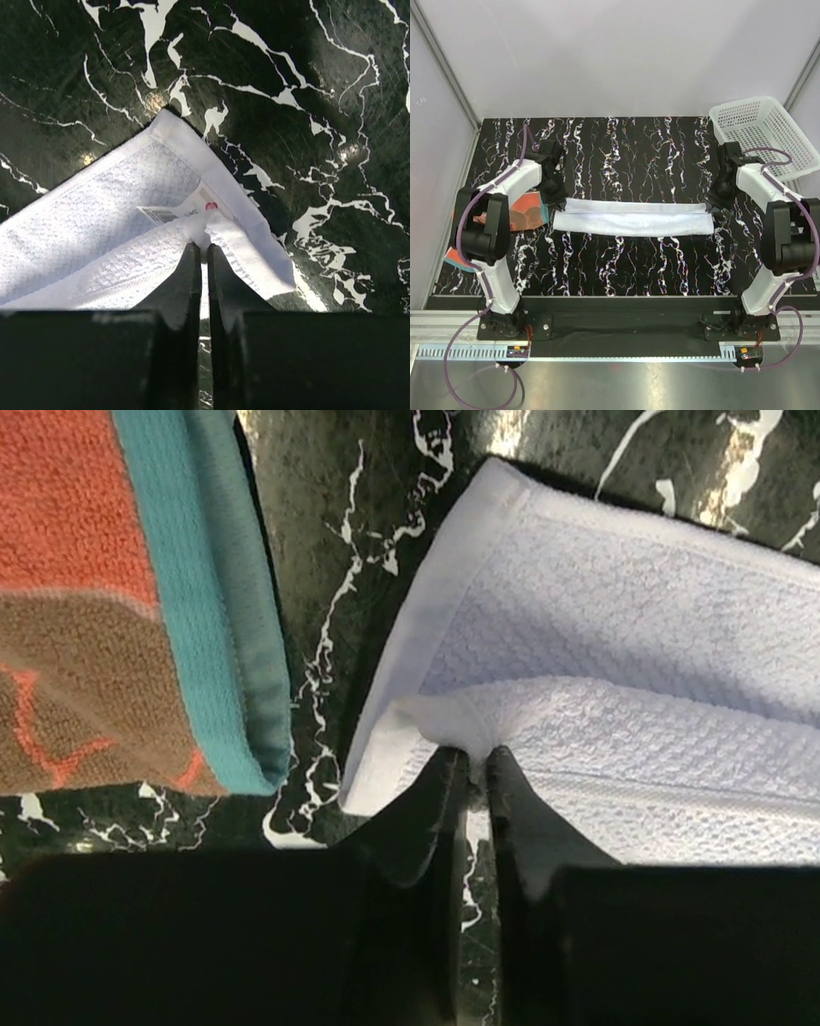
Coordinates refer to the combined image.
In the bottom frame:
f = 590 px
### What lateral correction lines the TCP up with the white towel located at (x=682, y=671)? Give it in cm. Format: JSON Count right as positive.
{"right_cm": 6.2}

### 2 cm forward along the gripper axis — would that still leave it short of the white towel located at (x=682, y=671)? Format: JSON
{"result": true}

